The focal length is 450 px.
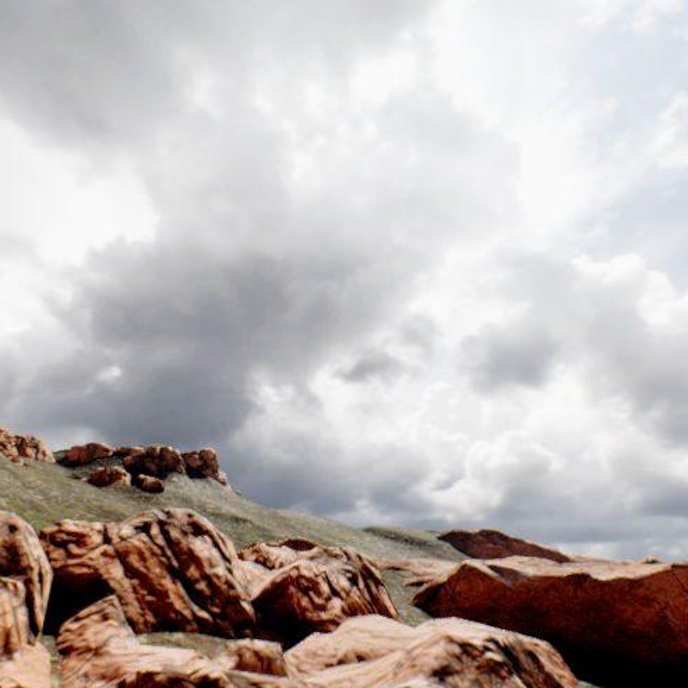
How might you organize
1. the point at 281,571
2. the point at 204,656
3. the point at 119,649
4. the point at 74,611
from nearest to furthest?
the point at 204,656 → the point at 119,649 → the point at 74,611 → the point at 281,571

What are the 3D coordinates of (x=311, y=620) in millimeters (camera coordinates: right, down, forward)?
(-2597, 20264, 35046)

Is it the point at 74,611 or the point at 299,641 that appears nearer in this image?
the point at 74,611

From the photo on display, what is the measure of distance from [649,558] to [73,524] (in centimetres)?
6947

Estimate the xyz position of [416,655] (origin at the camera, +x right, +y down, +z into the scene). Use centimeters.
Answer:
(299, 1325, 2075)

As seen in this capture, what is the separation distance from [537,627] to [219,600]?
3352 cm

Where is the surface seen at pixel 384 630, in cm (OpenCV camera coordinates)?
(266, 2008, 3393)

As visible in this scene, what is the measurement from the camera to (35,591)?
82.3 ft

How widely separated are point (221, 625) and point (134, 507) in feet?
132

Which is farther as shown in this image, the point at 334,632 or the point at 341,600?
the point at 341,600

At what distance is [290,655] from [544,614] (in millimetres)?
30511

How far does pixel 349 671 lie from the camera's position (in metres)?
23.9

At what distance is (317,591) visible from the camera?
123 ft

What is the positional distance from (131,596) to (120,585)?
1.05 metres

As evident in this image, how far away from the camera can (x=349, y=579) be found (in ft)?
132

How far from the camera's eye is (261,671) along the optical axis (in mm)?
25012

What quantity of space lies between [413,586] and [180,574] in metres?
35.0

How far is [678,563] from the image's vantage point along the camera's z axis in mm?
48345

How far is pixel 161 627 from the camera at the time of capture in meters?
30.1

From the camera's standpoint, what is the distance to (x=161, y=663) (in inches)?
806

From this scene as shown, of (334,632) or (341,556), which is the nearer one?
(334,632)

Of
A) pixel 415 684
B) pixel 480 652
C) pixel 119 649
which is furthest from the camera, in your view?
pixel 119 649

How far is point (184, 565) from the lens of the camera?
34.1 m
